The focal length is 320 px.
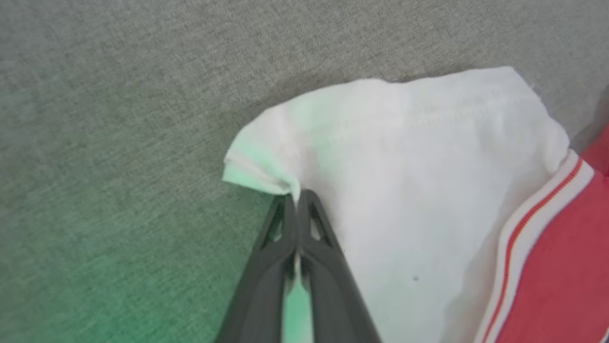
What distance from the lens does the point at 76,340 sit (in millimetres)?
97

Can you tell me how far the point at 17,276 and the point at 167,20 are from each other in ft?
0.312

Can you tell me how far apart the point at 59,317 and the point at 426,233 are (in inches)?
4.95

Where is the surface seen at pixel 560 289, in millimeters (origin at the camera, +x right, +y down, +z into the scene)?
(127, 58, 157)

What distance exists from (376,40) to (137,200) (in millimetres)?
113

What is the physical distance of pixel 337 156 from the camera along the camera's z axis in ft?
0.363

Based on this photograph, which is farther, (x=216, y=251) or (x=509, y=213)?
(x=509, y=213)

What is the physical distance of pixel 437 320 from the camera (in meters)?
0.125

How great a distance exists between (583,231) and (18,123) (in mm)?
250

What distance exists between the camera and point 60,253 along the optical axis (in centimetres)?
9.6

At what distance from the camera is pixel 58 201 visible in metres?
0.097

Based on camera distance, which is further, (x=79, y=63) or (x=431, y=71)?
(x=431, y=71)

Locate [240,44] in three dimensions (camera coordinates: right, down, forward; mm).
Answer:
(-24, -49, 116)

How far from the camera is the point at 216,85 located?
112 millimetres

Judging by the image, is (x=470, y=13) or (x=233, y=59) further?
(x=470, y=13)

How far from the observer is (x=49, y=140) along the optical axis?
9.7cm

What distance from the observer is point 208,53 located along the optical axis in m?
0.112

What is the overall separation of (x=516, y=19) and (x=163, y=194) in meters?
0.191

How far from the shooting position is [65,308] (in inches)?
3.78

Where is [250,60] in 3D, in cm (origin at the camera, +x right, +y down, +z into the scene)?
(-2.0, -4.3, 11.6)

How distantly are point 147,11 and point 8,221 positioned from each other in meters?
0.082
